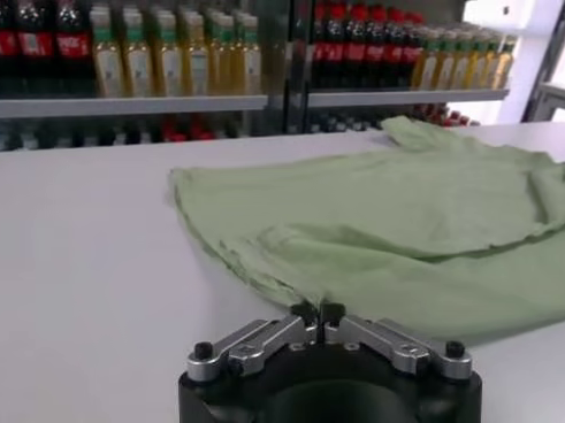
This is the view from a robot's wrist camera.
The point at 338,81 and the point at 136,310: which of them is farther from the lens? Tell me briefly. My answer is the point at 338,81.
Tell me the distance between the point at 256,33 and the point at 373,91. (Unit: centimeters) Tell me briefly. About 43 cm apart.
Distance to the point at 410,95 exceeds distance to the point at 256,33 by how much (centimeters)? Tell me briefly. 24 cm more distance.
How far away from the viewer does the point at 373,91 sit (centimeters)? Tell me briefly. 123 cm from the camera.
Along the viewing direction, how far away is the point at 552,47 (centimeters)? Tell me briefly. Its depth is about 130 cm.
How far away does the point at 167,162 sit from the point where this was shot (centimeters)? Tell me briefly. Roughly 48 cm from the viewpoint.
